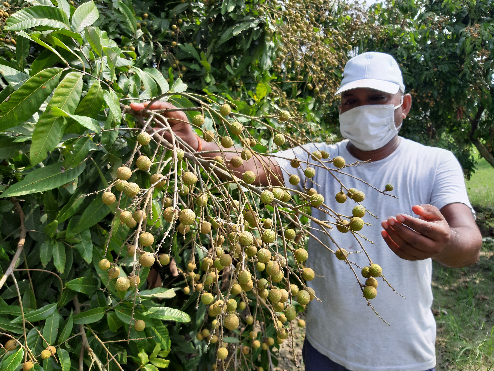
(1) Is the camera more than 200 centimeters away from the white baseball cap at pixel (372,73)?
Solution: no
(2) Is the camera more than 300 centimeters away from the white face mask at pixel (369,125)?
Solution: no
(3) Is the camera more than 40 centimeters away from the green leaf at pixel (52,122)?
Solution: yes
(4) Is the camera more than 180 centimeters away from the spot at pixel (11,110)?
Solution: no
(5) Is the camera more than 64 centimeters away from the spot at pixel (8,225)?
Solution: yes
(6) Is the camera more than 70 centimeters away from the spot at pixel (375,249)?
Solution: yes
